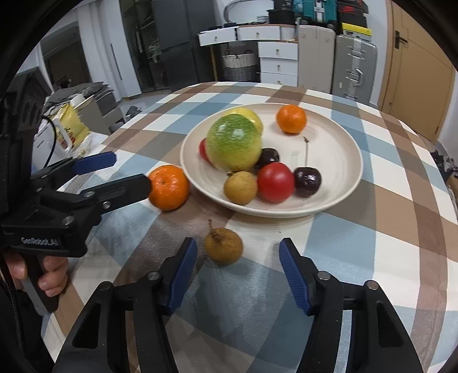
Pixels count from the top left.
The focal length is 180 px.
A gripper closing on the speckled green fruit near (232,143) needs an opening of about 0.046 metres.
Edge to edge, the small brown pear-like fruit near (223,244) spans 0.026 metres.
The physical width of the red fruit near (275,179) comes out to 0.029 metres.
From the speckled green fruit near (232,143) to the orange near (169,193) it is 0.067 metres.
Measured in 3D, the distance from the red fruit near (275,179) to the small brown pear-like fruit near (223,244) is 0.062 metres.
